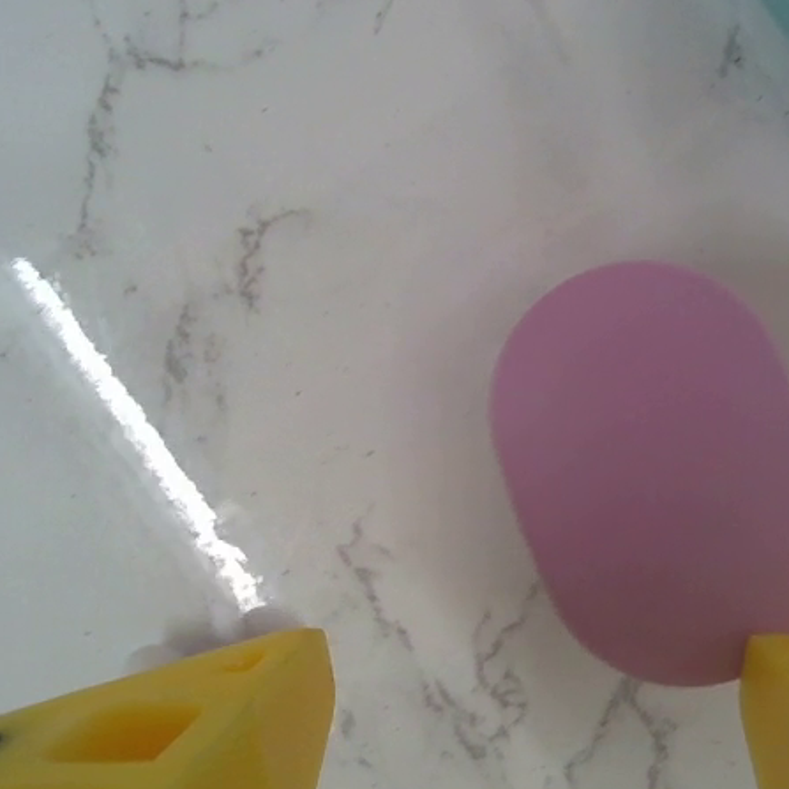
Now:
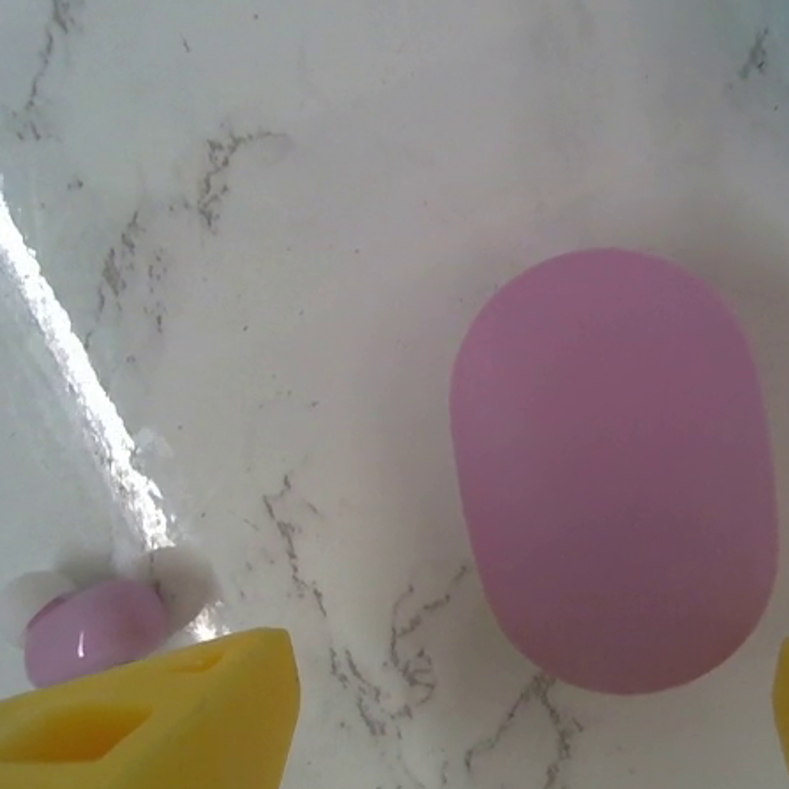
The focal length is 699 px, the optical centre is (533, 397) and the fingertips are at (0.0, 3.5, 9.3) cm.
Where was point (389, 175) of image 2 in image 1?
[405, 230]
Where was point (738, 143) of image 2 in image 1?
[729, 138]
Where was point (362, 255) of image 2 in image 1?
[392, 307]
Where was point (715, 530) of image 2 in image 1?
[767, 514]
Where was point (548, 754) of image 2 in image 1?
[645, 757]
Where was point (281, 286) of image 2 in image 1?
[324, 349]
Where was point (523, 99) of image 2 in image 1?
[515, 135]
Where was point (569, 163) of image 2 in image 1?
[568, 187]
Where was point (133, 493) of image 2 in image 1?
[221, 561]
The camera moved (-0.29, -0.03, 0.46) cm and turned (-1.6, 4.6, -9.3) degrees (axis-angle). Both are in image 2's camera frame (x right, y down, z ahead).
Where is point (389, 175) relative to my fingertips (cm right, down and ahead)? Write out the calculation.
Match in image 1: (405, 230)
Lens distortion: small
Corrected for the turn = (405, 230) rotated by (1.6, -4.6, 9.3) degrees = (376, 183)
Parallax in x = 376 - 389 = -13 px
Pixels from centre = 376 - 533 = -157 px
Depth = (focal length × move right - pixels from centre × move ahead) / parallax = (699 × (-0.29) - (-157) × 0.46) / (-13) = (-202.71 - (-72.22)) / (-13) = -130.49 / (-13) = 10.0 cm
Right of the camera = (x - centre x) × depth / focal length = (389 - 533) × 10.0 / 699 = -2.1 cm
Down from the camera = (y - centre y) × depth / focal length = (175 - 397) × 10.0 / 699 = -3.2 cm
From the fingertips = (right, down, depth) - fingertips = (-2.1, -3.2, 10.0) - (0.0, 3.5, 9.3) = (-2.1, -6.7, 0.7) cm
Between the fingers? no
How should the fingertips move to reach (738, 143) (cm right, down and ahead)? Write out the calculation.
Match in image 1: (729, 138)
Lens distortion: small
Corrected for the turn = (729, 138) rotated by (1.6, -4.6, 9.3) degrees = (712, 152)
Parallax in x = 712 - 738 = -26 px
Pixels from centre = 712 - 533 = 179 px
Depth = (focal length × move right - pixels from centre × move ahead) / parallax = (699 × (-0.29) - 179 × 0.46) / (-26) = (-202.71 - 82.34) / (-26) = -285.05 / (-26) = 11.0 cm
Right of the camera = (x - centre x) × depth / focal length = (738 - 533) × 11.0 / 699 = 3.2 cm
Down from the camera = (y - centre y) × depth / focal length = (143 - 397) × 11.0 / 699 = -4.0 cm
From the fingertips = (right, down, depth) - fingertips = (3.2, -4.0, 11.0) - (0.0, 3.5, 9.3) = (3.2, -7.5, 1.7) cm
Between the fingers? no
